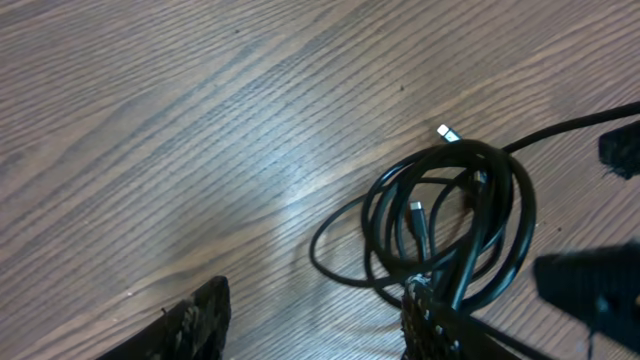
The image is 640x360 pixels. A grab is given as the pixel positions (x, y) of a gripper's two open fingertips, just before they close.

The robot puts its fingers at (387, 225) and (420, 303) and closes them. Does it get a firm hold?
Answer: No

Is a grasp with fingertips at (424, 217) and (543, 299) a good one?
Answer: Yes

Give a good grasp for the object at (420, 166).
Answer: [[437, 195], [531, 262]]

